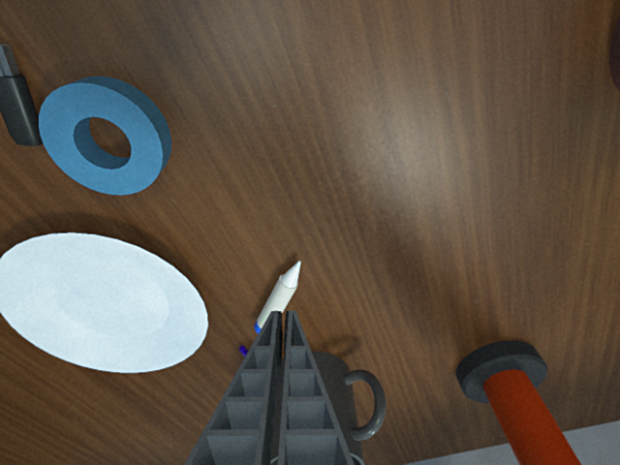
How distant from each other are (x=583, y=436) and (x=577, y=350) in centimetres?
20.1

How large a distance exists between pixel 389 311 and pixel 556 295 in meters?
0.157

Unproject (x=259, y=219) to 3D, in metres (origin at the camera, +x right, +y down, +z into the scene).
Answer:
(-0.039, -0.010, 0.258)

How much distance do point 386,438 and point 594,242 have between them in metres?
0.357

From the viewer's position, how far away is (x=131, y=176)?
0.214 m

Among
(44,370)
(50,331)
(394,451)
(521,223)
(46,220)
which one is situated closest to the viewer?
(46,220)

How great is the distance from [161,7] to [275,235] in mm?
159

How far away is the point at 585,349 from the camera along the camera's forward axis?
371 mm

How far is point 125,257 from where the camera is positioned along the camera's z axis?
0.849ft

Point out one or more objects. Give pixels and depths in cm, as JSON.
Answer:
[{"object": "plate", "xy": [101, 302], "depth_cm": 29.5}, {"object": "marker", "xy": [279, 294], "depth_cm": 28.2}, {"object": "plug", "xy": [16, 102], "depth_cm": 19.3}]

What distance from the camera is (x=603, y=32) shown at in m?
0.196

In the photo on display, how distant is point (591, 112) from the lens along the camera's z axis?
0.223 metres

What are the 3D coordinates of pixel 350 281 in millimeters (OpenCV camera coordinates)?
(35, 43, 299)

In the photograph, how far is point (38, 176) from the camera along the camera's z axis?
0.759 feet

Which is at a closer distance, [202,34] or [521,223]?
[202,34]

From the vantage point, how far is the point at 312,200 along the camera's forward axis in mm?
251

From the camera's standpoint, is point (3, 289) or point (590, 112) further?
point (3, 289)

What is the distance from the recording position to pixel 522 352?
13.59 inches
